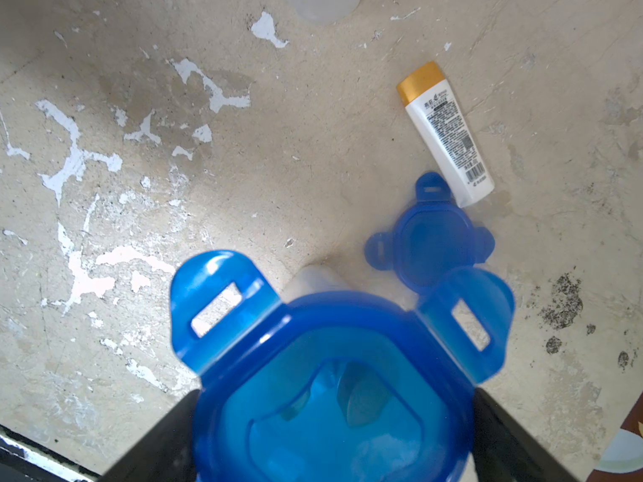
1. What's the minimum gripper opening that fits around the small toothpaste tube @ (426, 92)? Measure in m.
The width across the small toothpaste tube @ (426, 92) works out to 0.037 m.
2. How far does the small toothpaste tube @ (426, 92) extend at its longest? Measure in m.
Measured along its longest side, the small toothpaste tube @ (426, 92) is about 0.117 m.
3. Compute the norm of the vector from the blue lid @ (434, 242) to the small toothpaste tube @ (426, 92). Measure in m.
A string stretched from the blue lid @ (434, 242) to the small toothpaste tube @ (426, 92) would measure 0.122 m.
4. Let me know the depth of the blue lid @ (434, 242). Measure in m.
By my estimate, the blue lid @ (434, 242) is 0.271 m from the camera.
